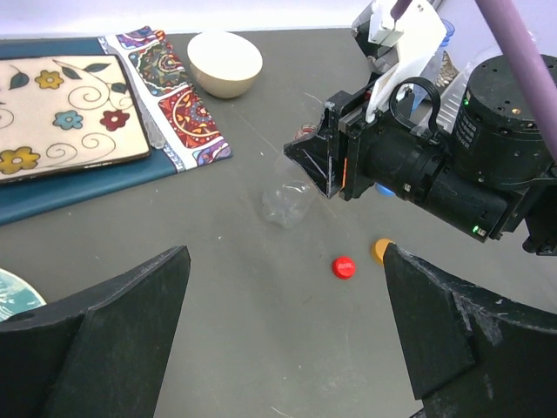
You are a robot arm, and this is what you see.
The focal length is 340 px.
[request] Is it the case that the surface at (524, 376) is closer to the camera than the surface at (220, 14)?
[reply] yes
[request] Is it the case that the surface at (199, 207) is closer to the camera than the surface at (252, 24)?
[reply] yes
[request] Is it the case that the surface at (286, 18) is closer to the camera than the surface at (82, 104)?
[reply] no
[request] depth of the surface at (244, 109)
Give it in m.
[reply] 0.572
